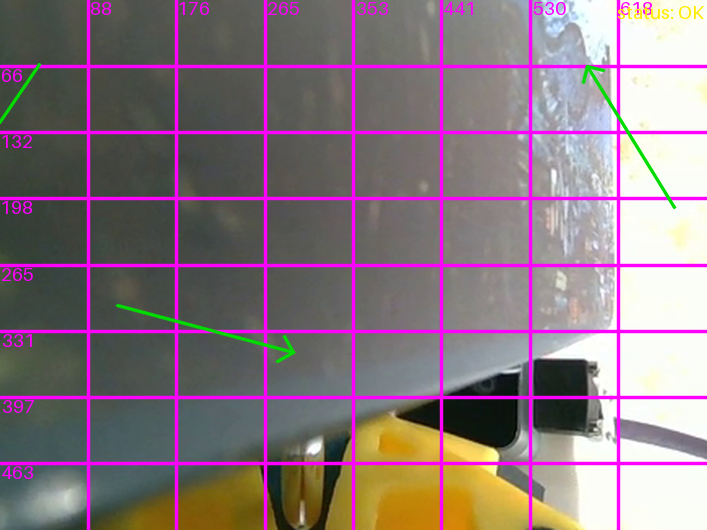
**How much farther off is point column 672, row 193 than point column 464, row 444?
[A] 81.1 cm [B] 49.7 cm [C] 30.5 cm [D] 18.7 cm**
B

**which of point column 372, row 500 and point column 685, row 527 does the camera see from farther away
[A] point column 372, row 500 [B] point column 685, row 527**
B

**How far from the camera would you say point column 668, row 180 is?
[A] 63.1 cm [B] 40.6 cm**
A

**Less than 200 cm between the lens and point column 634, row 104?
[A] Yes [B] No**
A

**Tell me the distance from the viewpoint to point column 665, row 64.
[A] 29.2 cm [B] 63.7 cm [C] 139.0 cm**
B

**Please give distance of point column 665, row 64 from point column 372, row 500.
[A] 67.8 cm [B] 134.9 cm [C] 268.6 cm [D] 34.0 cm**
A

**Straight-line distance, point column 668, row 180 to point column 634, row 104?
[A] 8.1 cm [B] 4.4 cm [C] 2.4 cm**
A

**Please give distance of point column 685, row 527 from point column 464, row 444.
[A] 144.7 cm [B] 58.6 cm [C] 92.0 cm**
B

